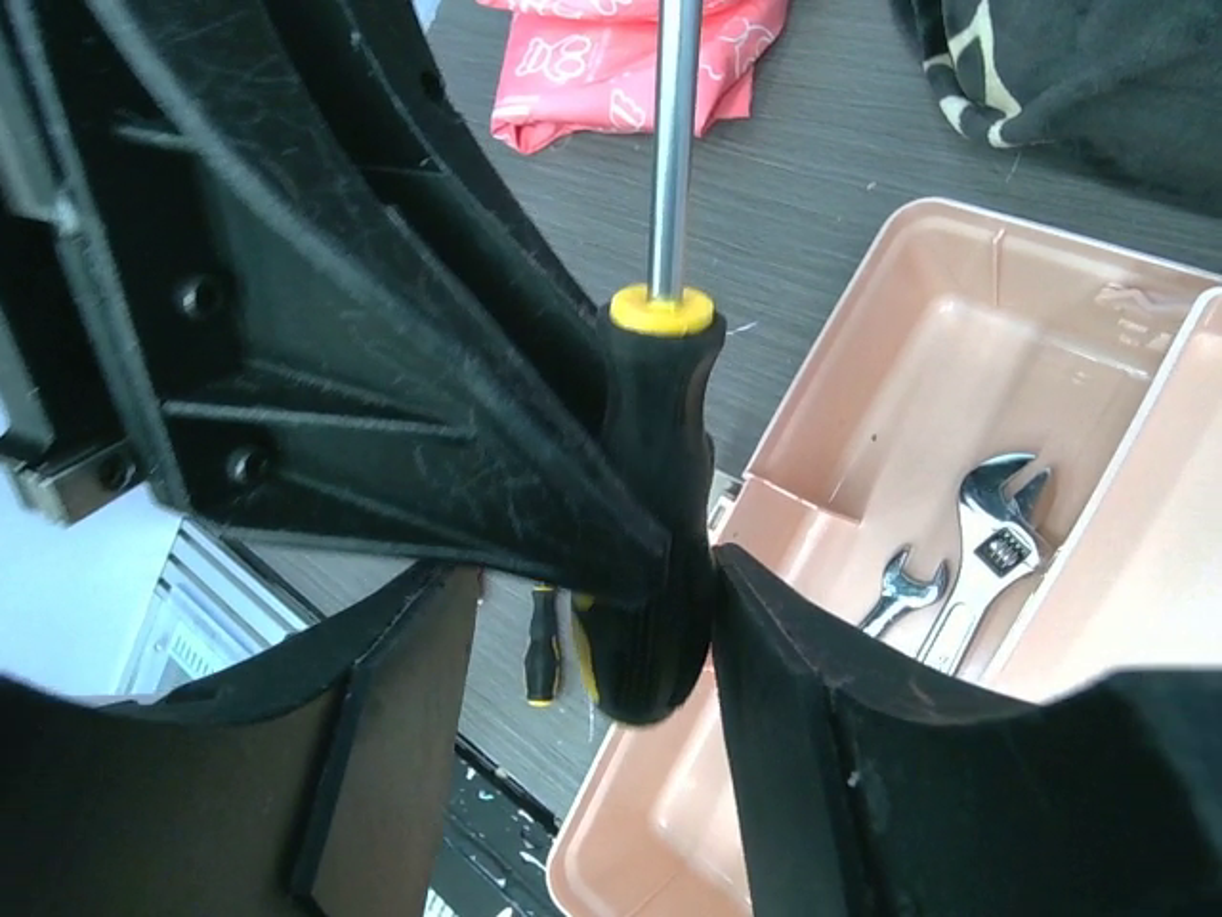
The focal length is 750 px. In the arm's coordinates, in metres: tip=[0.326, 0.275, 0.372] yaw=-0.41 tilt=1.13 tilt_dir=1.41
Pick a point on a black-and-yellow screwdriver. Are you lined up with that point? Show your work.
Black-and-yellow screwdriver: pixel (642, 654)
Going straight down, the gripper lands at: (589, 556)
Offset right in the picture ≈ 0.018 m
Offset up in the picture ≈ -0.018 m
Picture right, in the arm's axes = (cos(yaw), sin(yaw)) = (cos(-0.41), sin(-0.41)) = (0.917, -0.399)
Picture up, in the arm's axes = (-sin(yaw), cos(yaw)) = (0.399, 0.917)
Move = offset right × picture right + offset up × picture up = 0.018 × (0.917, -0.399) + (-0.018) × (0.399, 0.917) = (0.009, -0.024) m
Goal = tip + move = (0.326, 0.275) + (0.009, -0.024) = (0.335, 0.251) m
Distance to move = √(0.009² + (-0.024)²) = 0.026 m
Lined up (within 0.02 m)? 0.026 ≥ 0.02, so no
